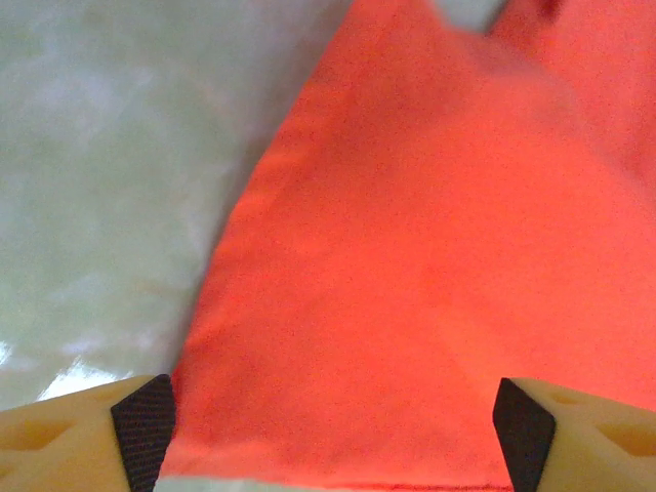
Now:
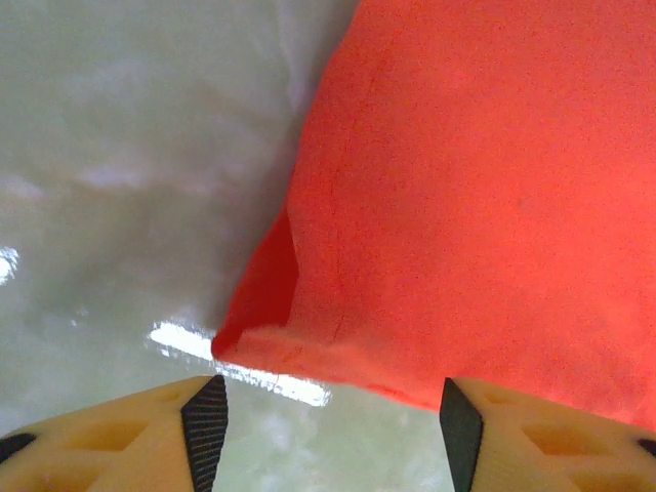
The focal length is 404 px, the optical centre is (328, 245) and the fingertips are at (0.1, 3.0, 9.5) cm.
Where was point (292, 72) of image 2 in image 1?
[199, 257]
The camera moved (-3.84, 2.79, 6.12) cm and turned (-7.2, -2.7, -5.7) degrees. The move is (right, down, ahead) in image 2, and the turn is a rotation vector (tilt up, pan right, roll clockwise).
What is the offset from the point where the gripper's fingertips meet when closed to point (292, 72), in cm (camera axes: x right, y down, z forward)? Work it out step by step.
Same point in image 1: (199, 257)
Lens distortion: small
Without the rotation = (199, 257) rotated by (7.2, 2.7, 5.7) degrees = (221, 194)
Disparity in y = 194 - 72 = 122 px
Pixels from centre = 194 - 245 = -51 px
Depth = (focal length * move down - pixels from centre * move ahead) / disparity = (404 * 2.79 - (-51) * 6.12) / 122 = (1127.16 - (-312.12)) / 122 = 1439.28 / 122 = 11.8 cm
Right of the camera = (x - centre x) * depth / focal length = (292 - 328) * 11.8 / 404 = -1.1 cm
Down from the camera = (y - centre y) * depth / focal length = (72 - 245) * 11.8 / 404 = -5.1 cm
From the fingertips = (right, down, depth) - fingertips = (-1.1, -5.1, 11.8) - (0.1, 3.0, 9.5) = (-1.2, -8.1, 2.3) cm
Would closing now pinch that exact spot? no
